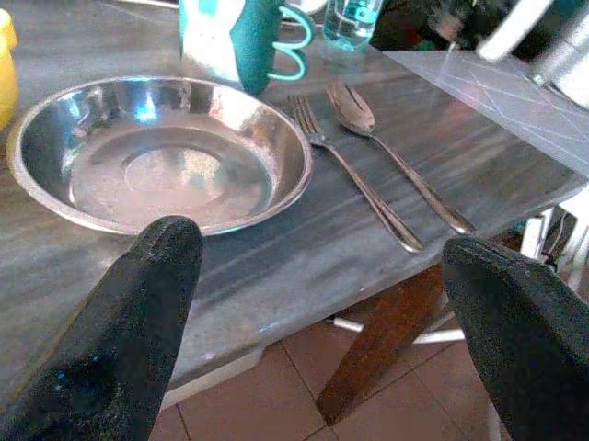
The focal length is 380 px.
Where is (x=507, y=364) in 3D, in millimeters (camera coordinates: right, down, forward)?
(41, 28, 72)

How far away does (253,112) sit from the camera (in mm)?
261

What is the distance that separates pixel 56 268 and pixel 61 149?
74 mm

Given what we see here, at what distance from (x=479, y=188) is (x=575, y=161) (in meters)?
0.161

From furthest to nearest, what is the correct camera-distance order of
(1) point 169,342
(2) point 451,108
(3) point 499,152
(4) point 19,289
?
(2) point 451,108, (3) point 499,152, (4) point 19,289, (1) point 169,342

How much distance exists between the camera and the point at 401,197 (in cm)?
25.8

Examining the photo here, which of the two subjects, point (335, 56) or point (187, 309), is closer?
point (187, 309)

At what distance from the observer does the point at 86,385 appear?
2.13 inches

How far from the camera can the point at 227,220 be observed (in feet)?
0.683

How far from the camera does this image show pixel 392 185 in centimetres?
26.7

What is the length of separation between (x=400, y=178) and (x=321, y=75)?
17.4 centimetres

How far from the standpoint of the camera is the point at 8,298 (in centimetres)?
15.5

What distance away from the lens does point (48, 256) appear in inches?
6.78

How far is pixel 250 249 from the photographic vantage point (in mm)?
198

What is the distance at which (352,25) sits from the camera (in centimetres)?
47.7

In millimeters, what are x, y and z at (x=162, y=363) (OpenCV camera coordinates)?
(-27, 29, 75)

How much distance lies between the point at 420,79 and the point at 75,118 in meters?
0.380

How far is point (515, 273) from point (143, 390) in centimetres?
7.5

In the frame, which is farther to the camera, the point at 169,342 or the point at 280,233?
the point at 280,233

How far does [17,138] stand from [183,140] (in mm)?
90

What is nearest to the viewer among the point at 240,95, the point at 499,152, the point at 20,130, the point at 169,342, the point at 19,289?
the point at 169,342

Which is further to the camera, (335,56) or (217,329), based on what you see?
(335,56)

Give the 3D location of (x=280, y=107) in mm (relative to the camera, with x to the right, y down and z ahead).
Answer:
(-14, -93, 310)
